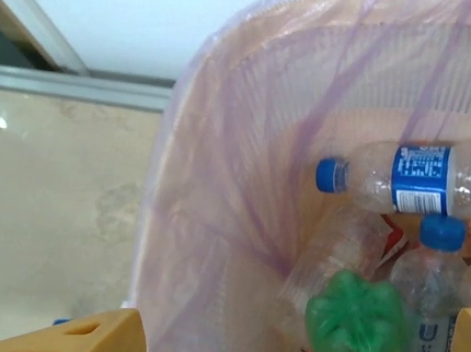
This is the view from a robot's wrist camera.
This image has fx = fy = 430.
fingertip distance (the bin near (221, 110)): 184 mm
